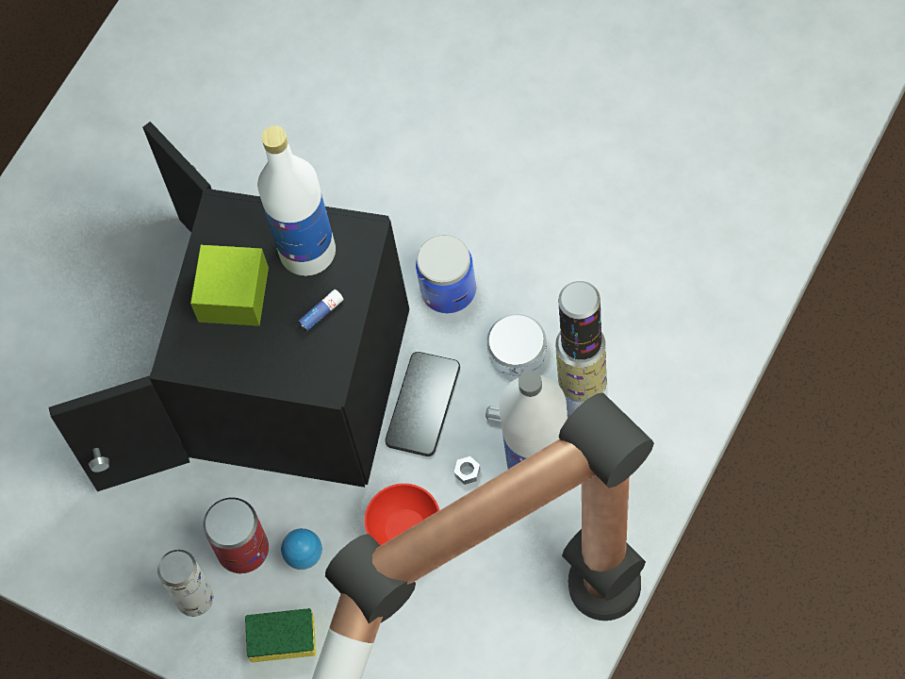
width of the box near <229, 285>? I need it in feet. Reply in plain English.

In reality, the box near <229, 285> is 0.3 feet wide.

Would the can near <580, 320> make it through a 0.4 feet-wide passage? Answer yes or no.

yes

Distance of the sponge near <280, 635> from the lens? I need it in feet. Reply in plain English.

From where the picture was taken, the sponge near <280, 635> is about 9.7 feet away.

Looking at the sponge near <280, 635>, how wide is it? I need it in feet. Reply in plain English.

Measured across, the sponge near <280, 635> comes to 0.2 feet.

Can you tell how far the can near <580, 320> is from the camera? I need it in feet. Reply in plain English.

The can near <580, 320> has a depth from the camera of 9.0 feet.

